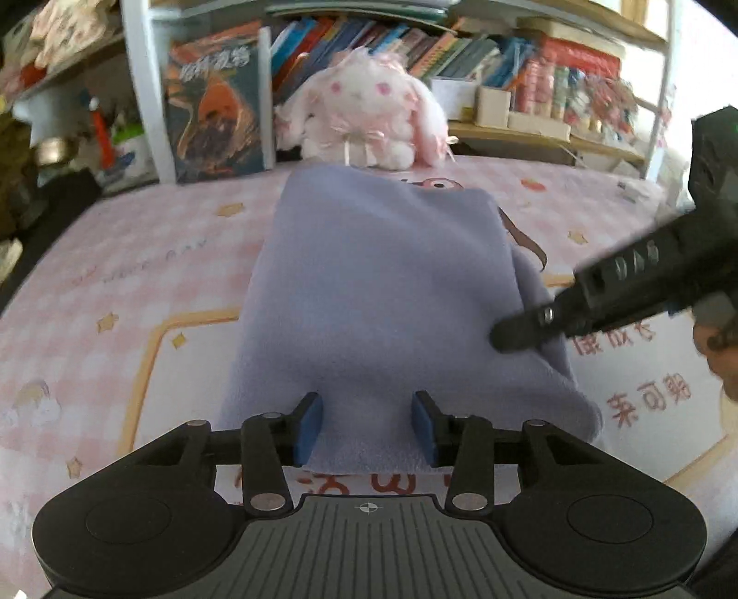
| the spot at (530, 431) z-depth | 8.1cm |
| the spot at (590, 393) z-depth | 19.4cm |
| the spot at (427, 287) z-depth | 16.4cm |
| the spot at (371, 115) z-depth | 38.8cm |
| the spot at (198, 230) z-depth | 34.9cm |
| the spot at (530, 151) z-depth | 52.0cm |
